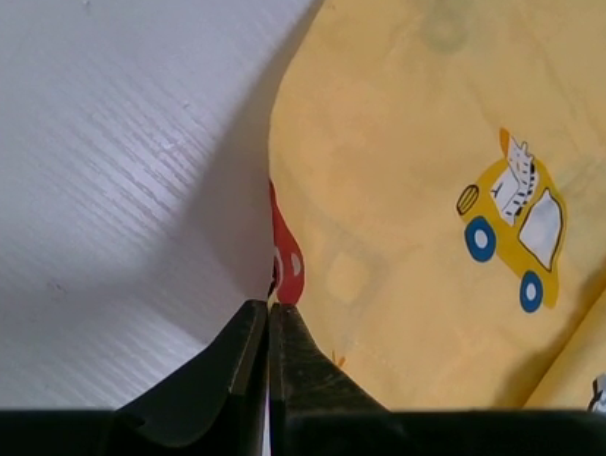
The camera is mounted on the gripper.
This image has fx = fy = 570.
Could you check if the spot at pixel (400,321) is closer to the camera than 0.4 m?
Yes

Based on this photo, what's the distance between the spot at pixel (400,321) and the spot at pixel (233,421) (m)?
0.144 m

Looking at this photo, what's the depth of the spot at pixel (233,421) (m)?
0.078 m

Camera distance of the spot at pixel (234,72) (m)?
0.175 m

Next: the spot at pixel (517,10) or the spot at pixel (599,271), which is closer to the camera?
The spot at pixel (517,10)

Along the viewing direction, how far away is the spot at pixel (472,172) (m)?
0.228 m

